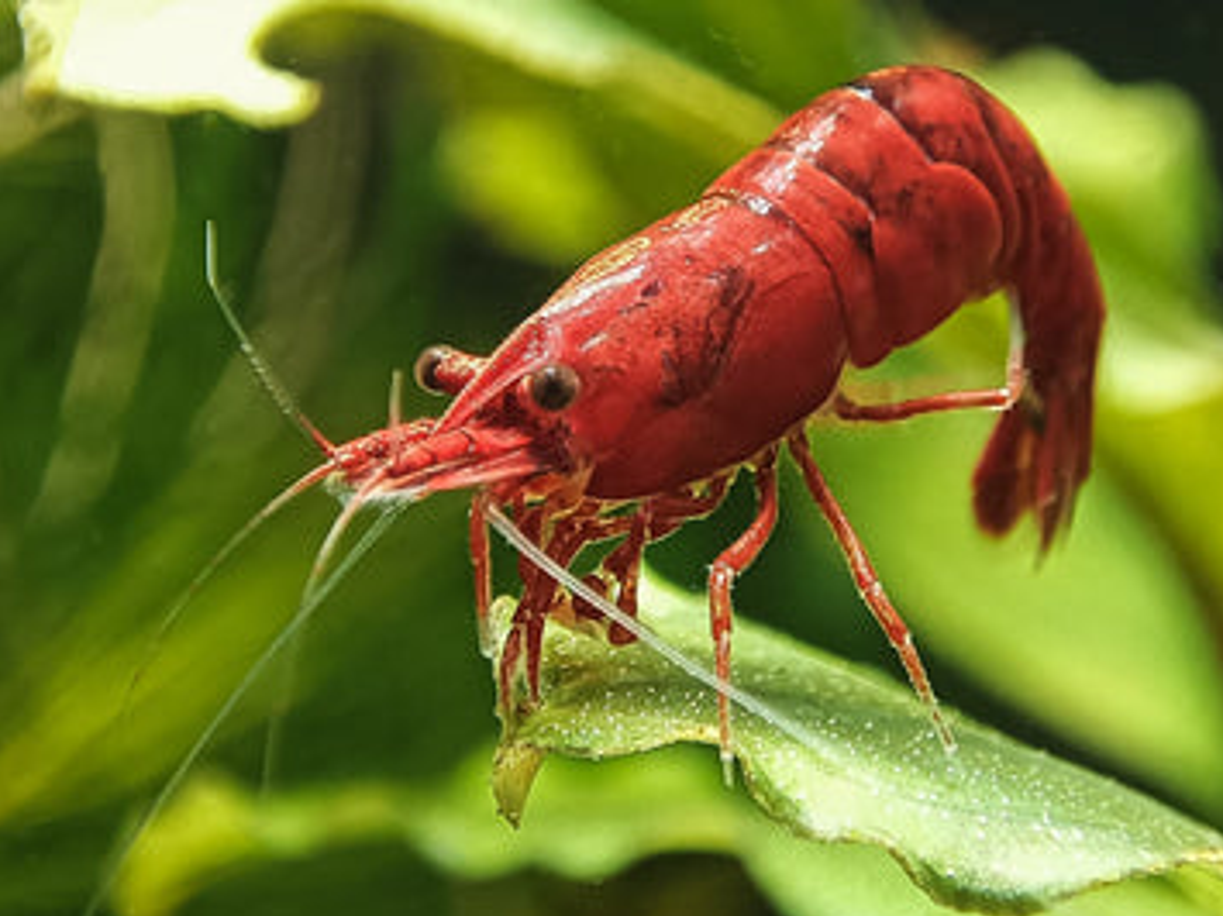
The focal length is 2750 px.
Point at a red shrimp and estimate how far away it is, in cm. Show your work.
Position in the image: (766, 356)
Edges: (353, 501), (1069, 211)
Span in the image = √((1069 − 353)² + (501 − 211)²) = 772 px
Actual span ≈ 1.8 cm
Depth = focal length × actual span ÷ span in the image = 2750 × 1.8 ÷ 772 = 6.4 cm
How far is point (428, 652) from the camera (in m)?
0.078
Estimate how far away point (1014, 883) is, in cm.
5.4
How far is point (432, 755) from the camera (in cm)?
8.0
